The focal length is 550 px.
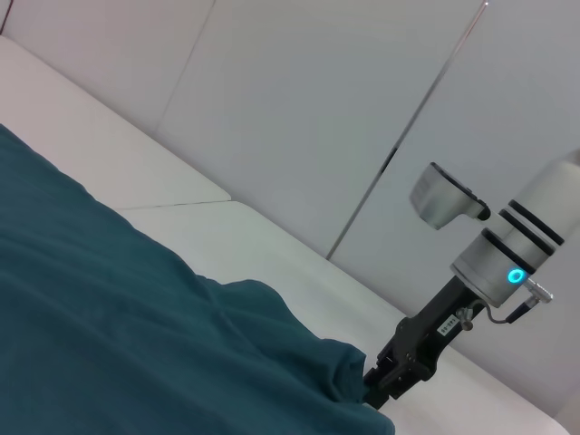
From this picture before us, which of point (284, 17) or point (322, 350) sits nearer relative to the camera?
point (322, 350)

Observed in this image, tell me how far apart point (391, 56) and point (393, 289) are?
339 millimetres

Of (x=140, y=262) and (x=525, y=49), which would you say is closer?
(x=140, y=262)

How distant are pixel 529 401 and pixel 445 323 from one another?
0.375m

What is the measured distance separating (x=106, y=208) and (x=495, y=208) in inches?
19.96

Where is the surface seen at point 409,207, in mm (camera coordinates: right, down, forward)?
(182, -19, 804)

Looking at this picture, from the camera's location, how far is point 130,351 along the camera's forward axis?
1.353 ft

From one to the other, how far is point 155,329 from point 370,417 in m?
0.196

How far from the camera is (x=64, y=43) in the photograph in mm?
1010

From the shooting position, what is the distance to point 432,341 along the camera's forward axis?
0.495 m

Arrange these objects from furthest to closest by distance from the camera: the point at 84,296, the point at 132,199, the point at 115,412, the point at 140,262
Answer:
the point at 132,199
the point at 140,262
the point at 84,296
the point at 115,412

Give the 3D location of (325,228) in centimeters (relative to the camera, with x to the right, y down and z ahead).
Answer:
(6.5, 1.3, 85.6)

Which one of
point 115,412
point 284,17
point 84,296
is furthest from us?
point 284,17

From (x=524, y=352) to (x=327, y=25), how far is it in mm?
543

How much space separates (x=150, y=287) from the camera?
0.506m

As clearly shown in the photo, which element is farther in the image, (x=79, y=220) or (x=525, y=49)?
(x=525, y=49)

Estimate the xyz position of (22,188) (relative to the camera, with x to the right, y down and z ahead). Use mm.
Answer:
(-262, -32, 558)

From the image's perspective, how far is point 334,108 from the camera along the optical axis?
83.2 centimetres

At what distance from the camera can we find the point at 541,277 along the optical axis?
748 millimetres

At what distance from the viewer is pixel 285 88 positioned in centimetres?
85.9

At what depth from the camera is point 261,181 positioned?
0.891m

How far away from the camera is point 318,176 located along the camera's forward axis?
85.2 centimetres

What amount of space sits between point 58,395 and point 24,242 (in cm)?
17.7
